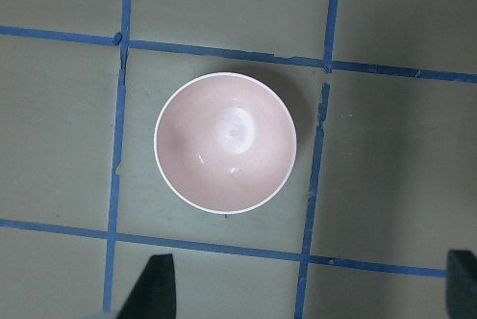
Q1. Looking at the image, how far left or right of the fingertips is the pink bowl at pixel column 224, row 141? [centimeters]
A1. 7.2 left

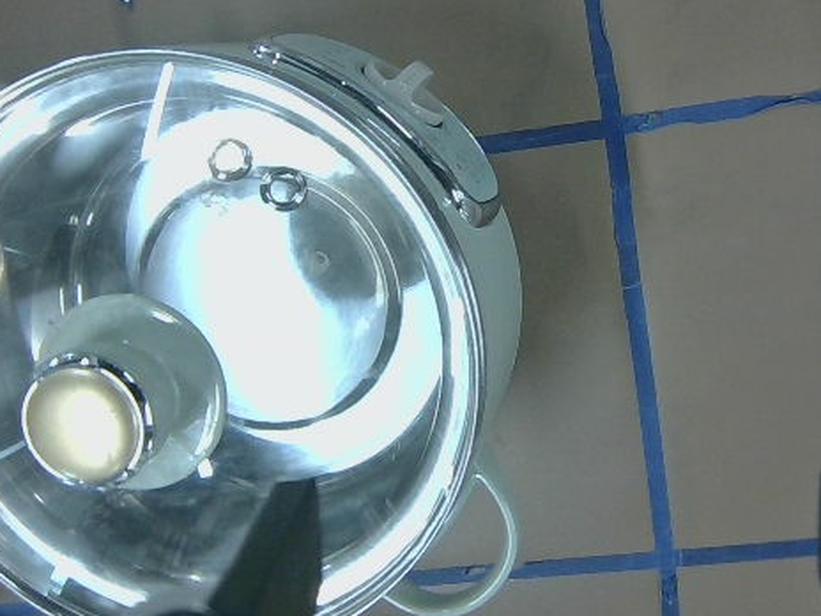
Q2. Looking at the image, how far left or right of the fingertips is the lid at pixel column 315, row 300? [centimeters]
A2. 10.4 left

